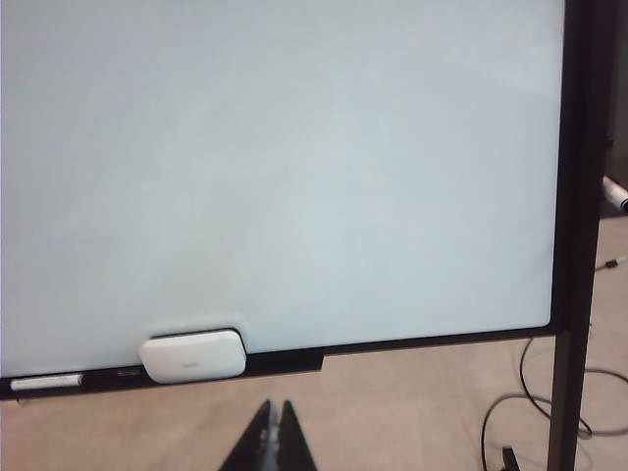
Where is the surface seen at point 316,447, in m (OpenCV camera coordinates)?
(-0.009, 0.585, 1.225)

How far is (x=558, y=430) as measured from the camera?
604 mm

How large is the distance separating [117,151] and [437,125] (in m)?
0.33

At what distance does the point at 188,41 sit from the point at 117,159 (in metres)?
0.15

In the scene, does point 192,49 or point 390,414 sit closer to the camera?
point 192,49

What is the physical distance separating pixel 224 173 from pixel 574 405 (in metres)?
0.52

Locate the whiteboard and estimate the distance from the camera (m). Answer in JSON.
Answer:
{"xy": [276, 147], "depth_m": 0.452}

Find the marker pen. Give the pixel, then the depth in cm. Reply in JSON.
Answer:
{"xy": [45, 381], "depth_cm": 60.8}

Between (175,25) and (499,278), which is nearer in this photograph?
(175,25)

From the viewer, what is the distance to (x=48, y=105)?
45.0 cm

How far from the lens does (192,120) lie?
44.6 cm

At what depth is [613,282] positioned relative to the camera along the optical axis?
158.4cm

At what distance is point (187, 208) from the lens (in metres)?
0.49

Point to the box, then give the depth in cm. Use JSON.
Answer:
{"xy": [193, 356], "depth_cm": 55.0}

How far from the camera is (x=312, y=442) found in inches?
48.98

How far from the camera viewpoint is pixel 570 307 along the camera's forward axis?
501mm

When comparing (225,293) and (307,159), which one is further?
(225,293)

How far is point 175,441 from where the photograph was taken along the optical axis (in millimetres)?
1345

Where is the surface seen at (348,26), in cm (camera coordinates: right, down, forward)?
(2.6, -18.4, 39.9)

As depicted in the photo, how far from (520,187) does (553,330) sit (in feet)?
0.62
